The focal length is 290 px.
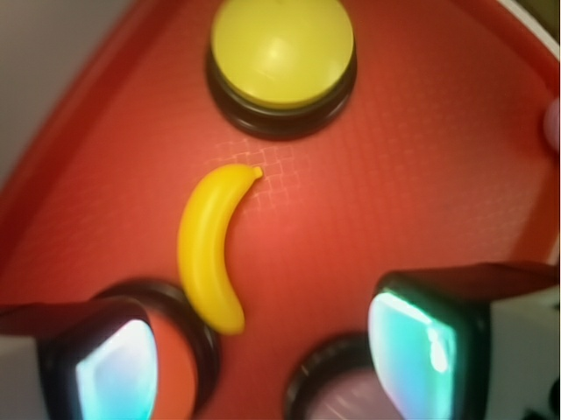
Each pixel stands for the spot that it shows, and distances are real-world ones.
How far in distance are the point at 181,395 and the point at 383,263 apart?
0.127 metres

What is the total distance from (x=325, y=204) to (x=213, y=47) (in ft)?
0.330

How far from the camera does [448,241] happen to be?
0.166 meters

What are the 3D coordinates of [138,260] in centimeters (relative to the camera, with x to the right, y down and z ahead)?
(-7.3, 2.7, 16.4)

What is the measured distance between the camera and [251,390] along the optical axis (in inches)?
6.36

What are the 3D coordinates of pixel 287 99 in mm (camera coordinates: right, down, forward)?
(10, -55, 136)

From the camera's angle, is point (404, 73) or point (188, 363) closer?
point (188, 363)

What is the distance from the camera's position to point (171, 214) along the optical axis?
0.543 feet

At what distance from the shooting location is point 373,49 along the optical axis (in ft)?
0.557

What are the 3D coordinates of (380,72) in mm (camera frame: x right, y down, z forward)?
(69, -86, 169)

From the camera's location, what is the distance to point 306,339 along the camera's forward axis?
0.536 feet

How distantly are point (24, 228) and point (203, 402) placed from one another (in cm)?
14.6

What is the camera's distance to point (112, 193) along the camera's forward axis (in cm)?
16.6

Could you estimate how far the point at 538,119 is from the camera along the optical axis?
6.66 inches

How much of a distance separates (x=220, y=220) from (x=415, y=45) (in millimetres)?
160

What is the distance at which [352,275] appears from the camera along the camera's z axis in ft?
0.541

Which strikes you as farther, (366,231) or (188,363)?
(366,231)

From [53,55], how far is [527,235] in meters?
0.320

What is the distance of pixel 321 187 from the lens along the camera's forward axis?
16.6 centimetres

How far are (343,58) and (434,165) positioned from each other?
0.084m
